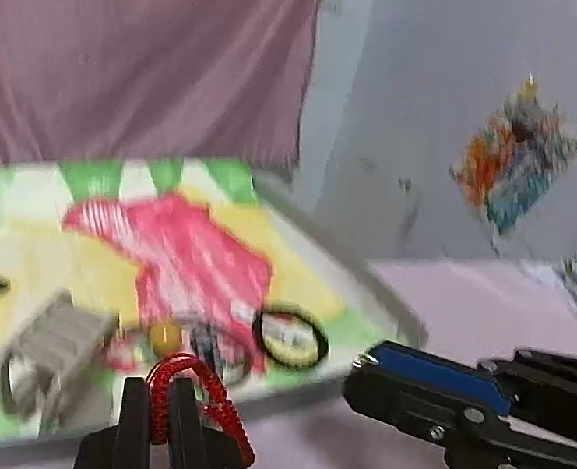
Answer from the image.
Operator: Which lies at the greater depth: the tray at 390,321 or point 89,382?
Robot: tray at 390,321
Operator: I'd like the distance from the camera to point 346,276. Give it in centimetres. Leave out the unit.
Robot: 36.4
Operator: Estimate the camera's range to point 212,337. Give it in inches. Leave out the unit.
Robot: 10.7
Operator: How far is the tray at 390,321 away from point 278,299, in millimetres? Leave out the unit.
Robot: 82
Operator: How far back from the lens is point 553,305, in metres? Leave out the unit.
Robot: 0.528
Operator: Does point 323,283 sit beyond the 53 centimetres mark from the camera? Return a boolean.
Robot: false
